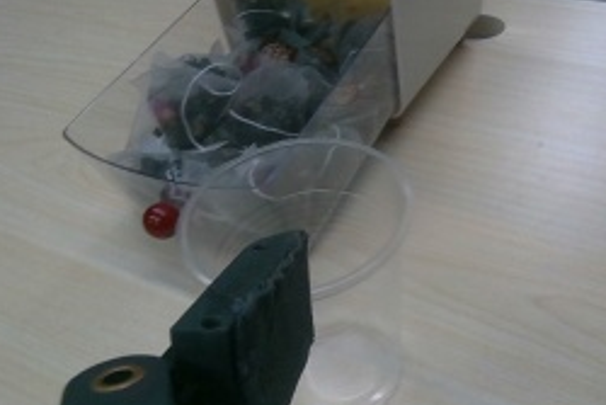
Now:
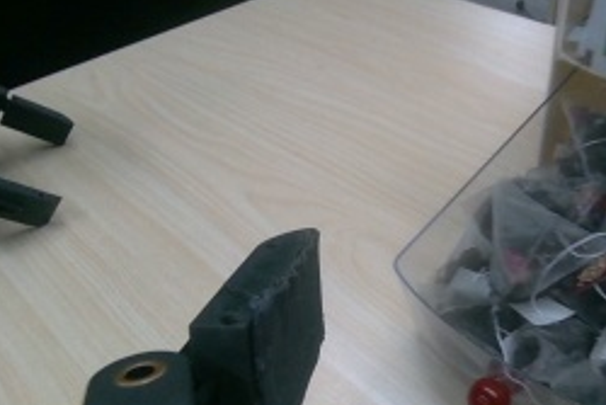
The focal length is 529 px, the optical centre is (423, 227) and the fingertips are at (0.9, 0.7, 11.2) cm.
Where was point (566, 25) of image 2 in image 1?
out of view
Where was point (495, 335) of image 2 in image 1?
[168, 174]
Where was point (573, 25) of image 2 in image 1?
out of view
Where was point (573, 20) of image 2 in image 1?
out of view
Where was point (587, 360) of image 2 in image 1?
[228, 164]
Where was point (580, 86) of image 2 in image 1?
out of view
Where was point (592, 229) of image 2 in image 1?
[241, 78]
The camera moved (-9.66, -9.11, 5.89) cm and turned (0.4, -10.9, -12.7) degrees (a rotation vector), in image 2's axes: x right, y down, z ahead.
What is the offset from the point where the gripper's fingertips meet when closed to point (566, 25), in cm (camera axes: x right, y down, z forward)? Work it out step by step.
Match in image 1: out of view, so can't triangulate
Depth ≈ 24.2 cm
Right of the camera = (x − centre x) × depth / focal length = (566 − 423) × 24.2 / 529 = 6.5 cm
Down from the camera = (y − centre y) × depth / focal length = (25 − 227) × 24.2 / 529 = -9.2 cm
Offset = (right, down, depth) − fingertips = (6.5, -9.2, 24.2) − (0.9, 0.7, 11.2) = (5.6, -9.9, 13.0) cm
Between the fingers? no
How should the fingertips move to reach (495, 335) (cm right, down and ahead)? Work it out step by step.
Match in image 1: (168, 174)
Lens distortion: small
Corrected for the turn = (168, 174) rotated by (-0.4, 10.9, 12.7) degrees = (298, 141)
Shift in x = 298 − 495 = -197 px
Pixels from centre = 298 − 423 = -125 px
Depth = (focal length × move right − pixels from centre × move ahead) / shift = (529 × (-9.66) − (-125) × 5.89) / (-197) = (-5110.14 − (-736.25)) / (-197) = -4373.89 / (-197) = 22.2 cm
Right of the camera = (x − centre x) × depth / focal length = (495 − 423) × 22.2 / 529 = 3.0 cm
Down from the camera = (y − centre y) × depth / focal length = (335 − 227) × 22.2 / 529 = 4.5 cm
Offset = (right, down, depth) − fingertips = (3.0, 4.5, 22.2) − (0.9, 0.7, 11.2) = (2.1, 3.8, 11.0) cm
Between the fingers? no
